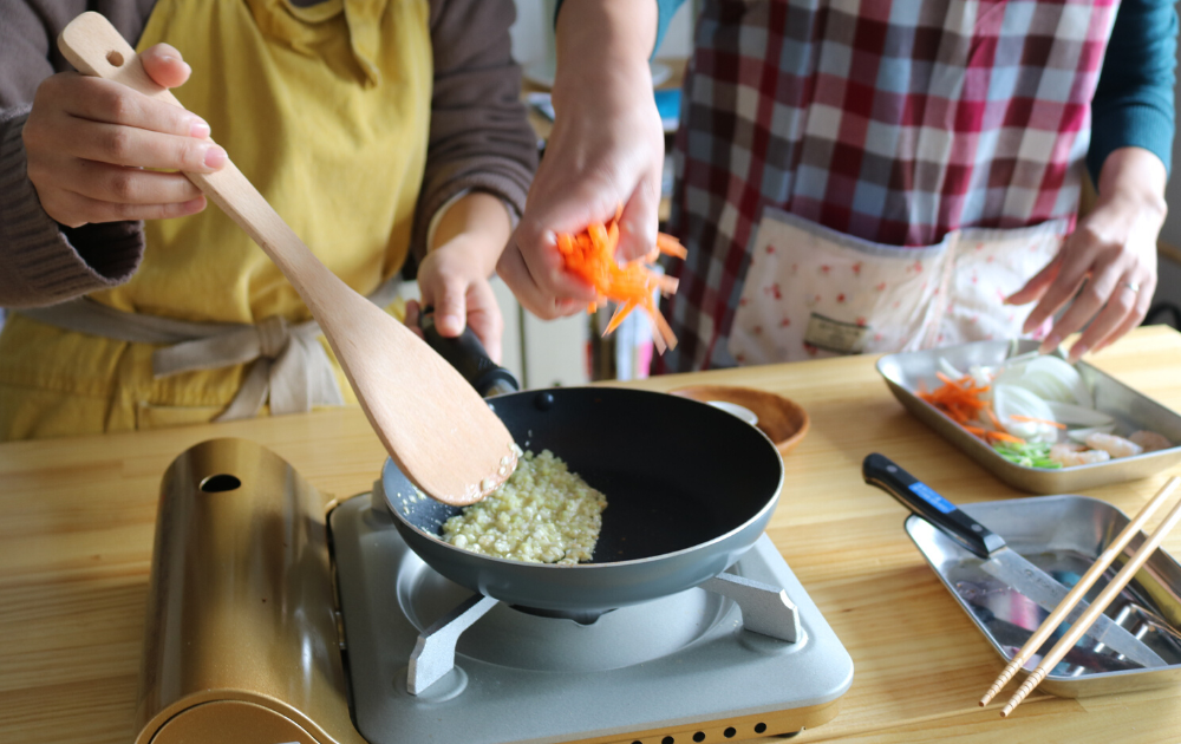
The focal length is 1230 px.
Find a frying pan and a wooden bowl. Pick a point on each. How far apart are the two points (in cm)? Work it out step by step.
Frying pan: pixel (644, 484), depth ≈ 67.3 cm
Wooden bowl: pixel (763, 406), depth ≈ 80.3 cm
Offset in the image plane ≈ 9.2 cm
Depth offset = 80.3 - 67.3 = 13.0 cm
Total distance = √(offset in the image plane² + depth offset²) = √(9.2² + 13.0²) = 15.9 cm
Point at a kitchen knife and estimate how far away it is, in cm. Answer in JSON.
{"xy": [998, 555], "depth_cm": 61.1}
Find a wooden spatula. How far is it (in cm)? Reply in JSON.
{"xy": [348, 321], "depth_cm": 58.2}
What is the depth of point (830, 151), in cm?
92.8
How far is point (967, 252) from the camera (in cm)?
93.7
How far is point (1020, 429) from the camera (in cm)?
76.3
